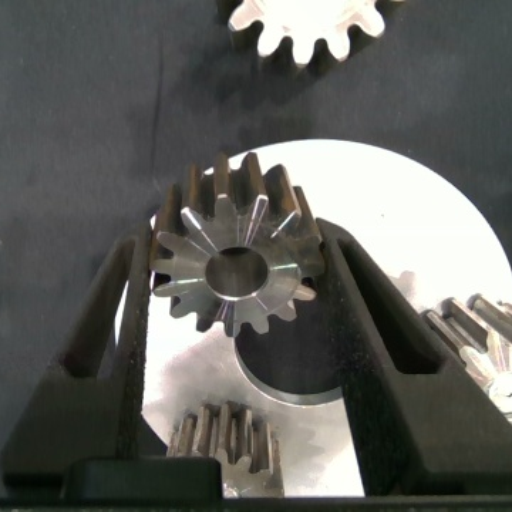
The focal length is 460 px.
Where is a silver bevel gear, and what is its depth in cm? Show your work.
Pixel: (218, 434)
Edge pixels: (186, 417), (281, 484)
Size in pixels = √((281 - 186)² + (484 - 417)²) = 116 px
Physical size ≈ 3.9 cm
Depth = focal length × physical size / size in pixels = 460 × 3.9 / 116 = 15.5 cm
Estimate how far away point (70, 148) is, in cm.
16.1
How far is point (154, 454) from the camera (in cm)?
18.9
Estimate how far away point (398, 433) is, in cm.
6.9
